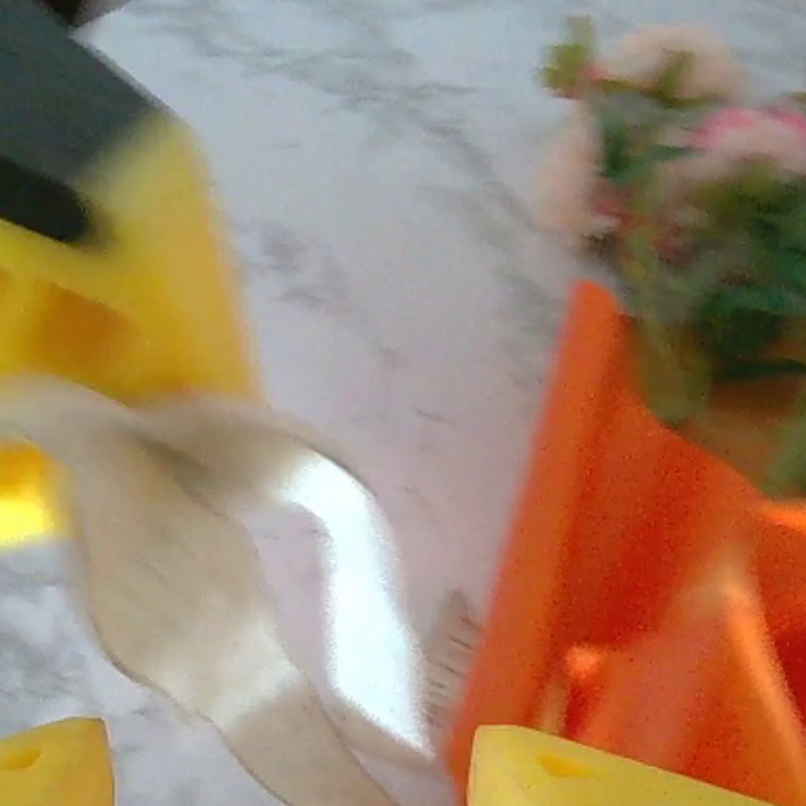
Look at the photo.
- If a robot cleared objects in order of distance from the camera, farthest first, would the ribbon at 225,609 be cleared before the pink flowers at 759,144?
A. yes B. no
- B. no
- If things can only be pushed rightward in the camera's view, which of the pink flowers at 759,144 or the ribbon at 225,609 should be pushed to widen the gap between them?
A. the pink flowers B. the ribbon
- A. the pink flowers
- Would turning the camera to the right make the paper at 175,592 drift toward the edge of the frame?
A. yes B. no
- A. yes
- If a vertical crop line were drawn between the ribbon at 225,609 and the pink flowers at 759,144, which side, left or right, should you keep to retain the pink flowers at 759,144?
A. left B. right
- B. right
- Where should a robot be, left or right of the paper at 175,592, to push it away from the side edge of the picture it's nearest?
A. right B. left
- B. left
